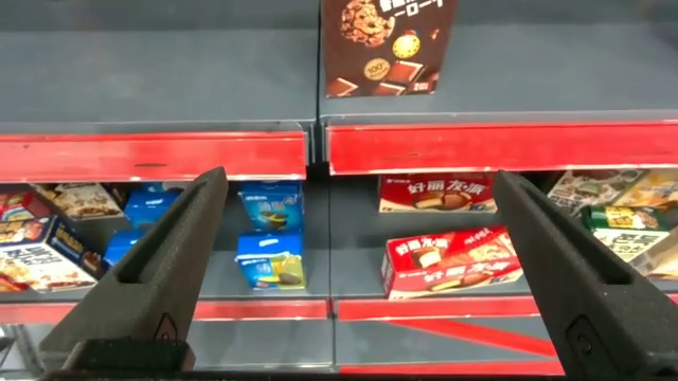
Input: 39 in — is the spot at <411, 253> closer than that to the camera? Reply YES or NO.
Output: YES
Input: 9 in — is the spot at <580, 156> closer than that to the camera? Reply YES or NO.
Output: NO
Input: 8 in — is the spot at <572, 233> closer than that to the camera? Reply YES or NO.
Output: YES
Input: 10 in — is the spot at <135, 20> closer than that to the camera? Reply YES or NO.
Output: NO
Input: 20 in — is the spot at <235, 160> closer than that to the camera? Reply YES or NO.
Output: YES
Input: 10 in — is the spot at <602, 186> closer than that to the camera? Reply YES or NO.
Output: NO
